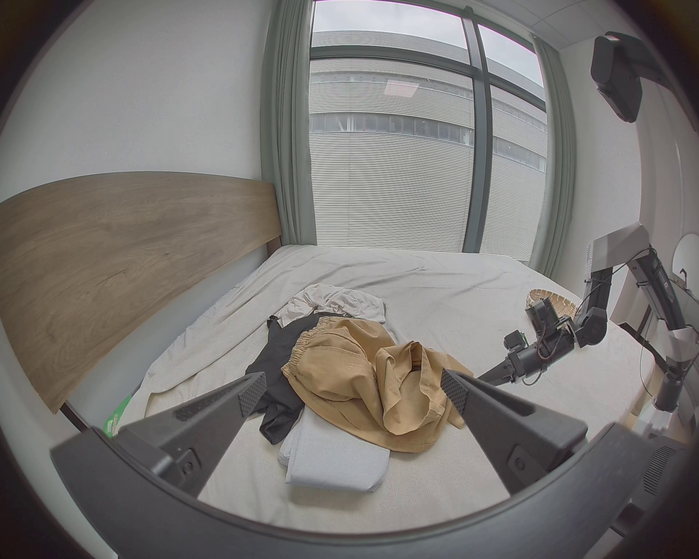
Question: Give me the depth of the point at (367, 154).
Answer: 49.8 inches

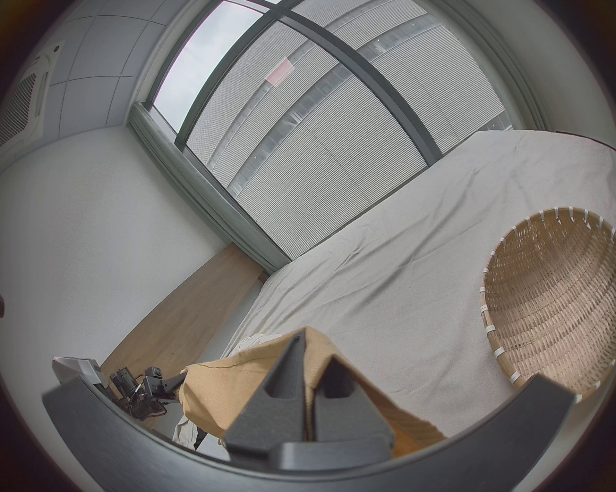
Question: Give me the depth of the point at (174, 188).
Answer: 50.8 inches

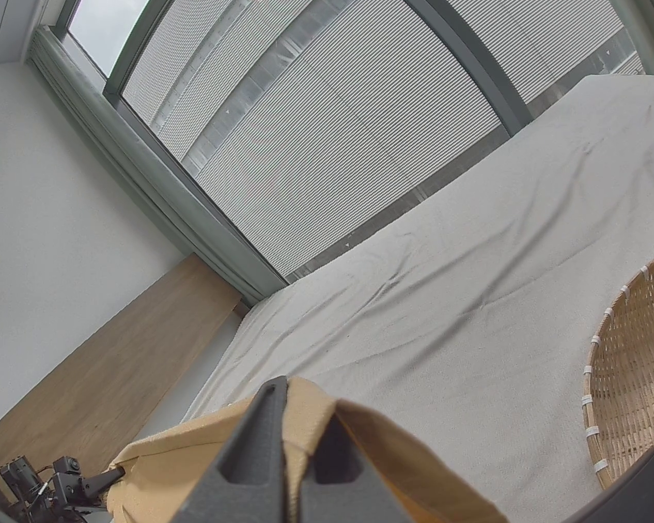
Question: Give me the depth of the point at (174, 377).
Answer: 38.8 inches

